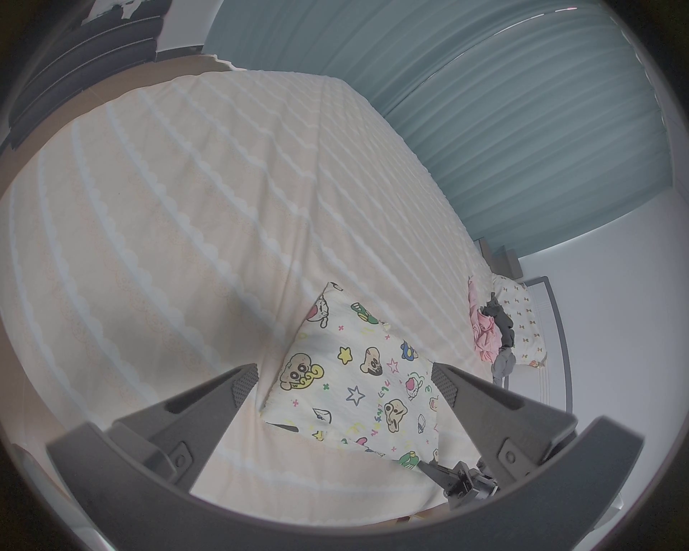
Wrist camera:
[INFO] proximity winner the point at (210, 330) vs the point at (215, 235): The point at (210, 330)
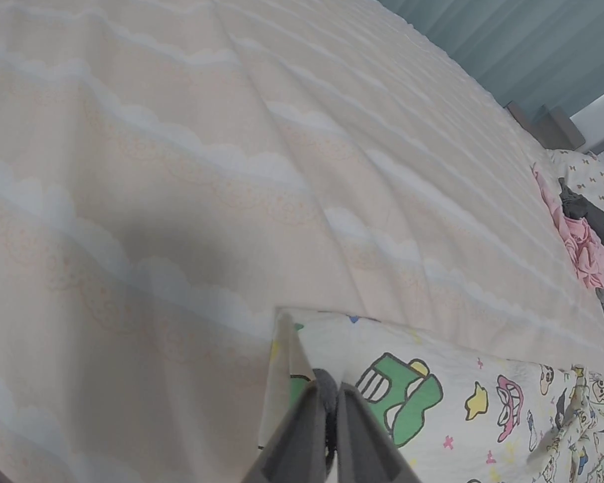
[INFO] proximity winner the point at (492, 240) vs the point at (448, 236): The point at (448, 236)
